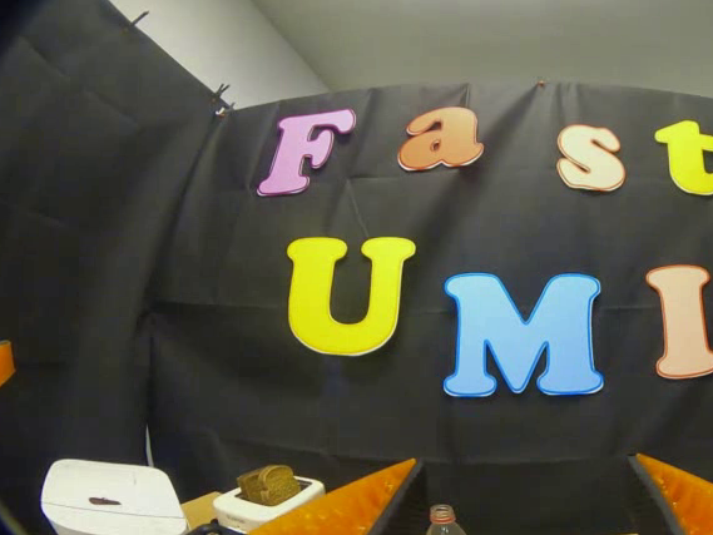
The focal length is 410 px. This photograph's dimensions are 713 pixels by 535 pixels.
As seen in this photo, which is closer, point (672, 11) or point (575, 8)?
point (672, 11)

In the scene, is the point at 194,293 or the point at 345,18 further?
the point at 345,18

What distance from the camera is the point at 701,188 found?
2.436 ft

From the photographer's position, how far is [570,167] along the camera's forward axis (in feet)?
2.94

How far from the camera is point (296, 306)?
1017mm

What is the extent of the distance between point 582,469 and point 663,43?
245.6 cm

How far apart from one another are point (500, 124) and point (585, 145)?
0.25 meters

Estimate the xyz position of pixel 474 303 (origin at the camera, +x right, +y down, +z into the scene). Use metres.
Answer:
(0.263, 0.093, 0.872)

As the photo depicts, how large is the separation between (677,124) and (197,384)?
1.63 m

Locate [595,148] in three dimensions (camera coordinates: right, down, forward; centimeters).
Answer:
(60.2, -38.0, 89.0)

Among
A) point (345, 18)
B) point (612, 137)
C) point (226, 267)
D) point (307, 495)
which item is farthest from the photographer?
point (345, 18)

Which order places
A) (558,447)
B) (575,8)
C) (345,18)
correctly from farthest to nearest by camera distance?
(345,18) > (575,8) > (558,447)

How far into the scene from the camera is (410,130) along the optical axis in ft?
3.59

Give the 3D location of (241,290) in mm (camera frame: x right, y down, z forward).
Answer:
(-329, 63, 1093)

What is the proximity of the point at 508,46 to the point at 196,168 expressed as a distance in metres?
2.02

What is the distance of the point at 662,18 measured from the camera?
1311 mm

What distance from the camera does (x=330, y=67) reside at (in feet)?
9.32

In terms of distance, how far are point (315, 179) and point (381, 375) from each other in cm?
63.0

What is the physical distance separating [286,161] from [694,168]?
118.2cm

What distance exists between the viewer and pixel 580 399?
713 millimetres

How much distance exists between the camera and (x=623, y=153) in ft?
2.83

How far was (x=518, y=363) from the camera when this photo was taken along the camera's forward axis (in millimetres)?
792

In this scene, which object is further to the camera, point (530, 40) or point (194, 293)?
point (530, 40)
